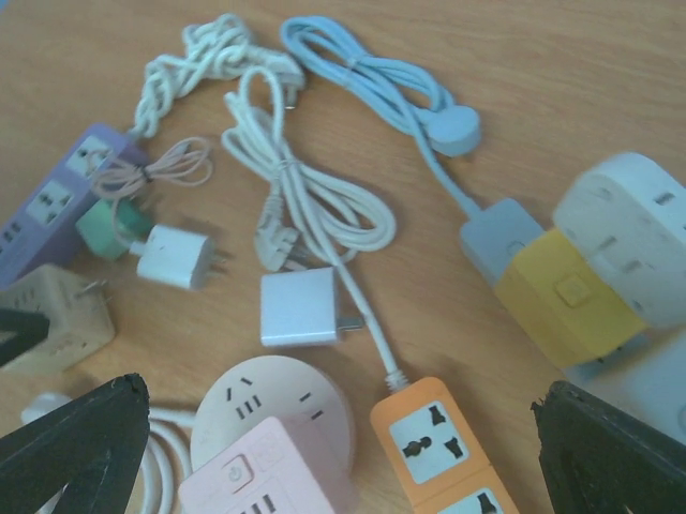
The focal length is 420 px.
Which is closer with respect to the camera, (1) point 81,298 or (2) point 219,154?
(1) point 81,298

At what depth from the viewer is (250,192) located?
350 mm

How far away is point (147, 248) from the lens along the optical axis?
31.0cm

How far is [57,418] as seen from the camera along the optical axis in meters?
0.07

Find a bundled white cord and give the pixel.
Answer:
[311,193]

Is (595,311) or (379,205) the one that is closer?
(595,311)

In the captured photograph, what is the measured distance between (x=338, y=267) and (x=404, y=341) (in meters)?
0.07

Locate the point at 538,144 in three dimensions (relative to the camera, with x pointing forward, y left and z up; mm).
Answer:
(316, -150, 83)

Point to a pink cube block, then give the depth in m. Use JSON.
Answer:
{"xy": [267, 482], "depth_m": 0.189}

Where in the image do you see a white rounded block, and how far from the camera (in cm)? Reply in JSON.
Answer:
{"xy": [632, 221], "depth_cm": 15.2}

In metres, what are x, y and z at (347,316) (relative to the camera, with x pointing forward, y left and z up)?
(0.295, -0.006, -0.044)

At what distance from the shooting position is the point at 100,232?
0.33m

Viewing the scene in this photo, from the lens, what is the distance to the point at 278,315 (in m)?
0.28

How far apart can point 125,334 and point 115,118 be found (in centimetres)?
22.0

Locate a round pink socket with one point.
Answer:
(273, 408)

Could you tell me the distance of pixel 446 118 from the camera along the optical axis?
0.30m

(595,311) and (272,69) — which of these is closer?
(595,311)

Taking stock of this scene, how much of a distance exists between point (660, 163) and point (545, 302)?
184 millimetres

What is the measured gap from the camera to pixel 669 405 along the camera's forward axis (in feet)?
0.56

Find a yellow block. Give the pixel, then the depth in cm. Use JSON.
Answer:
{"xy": [564, 295], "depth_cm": 19.2}

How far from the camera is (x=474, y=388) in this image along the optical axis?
26.6 centimetres

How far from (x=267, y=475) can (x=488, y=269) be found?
0.17 m
